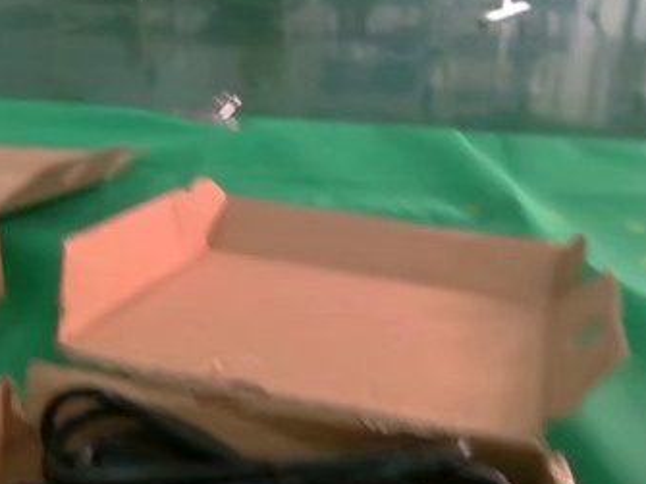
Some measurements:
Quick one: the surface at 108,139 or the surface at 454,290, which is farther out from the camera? the surface at 108,139
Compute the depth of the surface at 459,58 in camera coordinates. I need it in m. 2.961 meters
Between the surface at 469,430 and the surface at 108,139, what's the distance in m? 0.479 meters
